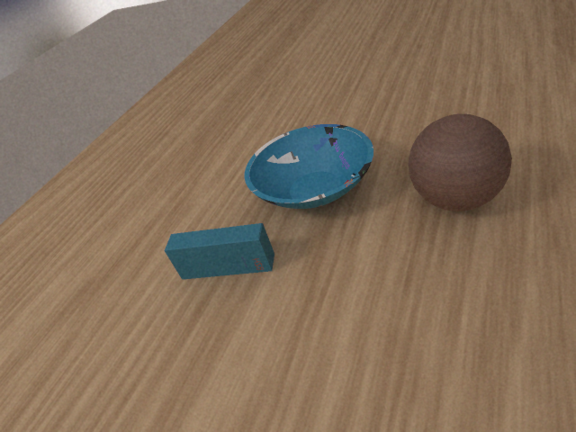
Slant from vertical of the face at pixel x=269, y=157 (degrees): 37°
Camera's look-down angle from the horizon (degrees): 40°
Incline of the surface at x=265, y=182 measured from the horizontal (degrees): 47°
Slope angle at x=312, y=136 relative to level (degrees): 56°
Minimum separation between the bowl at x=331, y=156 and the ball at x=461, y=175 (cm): 2.8 cm
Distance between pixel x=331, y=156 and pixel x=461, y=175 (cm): 13.4 cm
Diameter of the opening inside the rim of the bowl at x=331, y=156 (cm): 9.8 cm
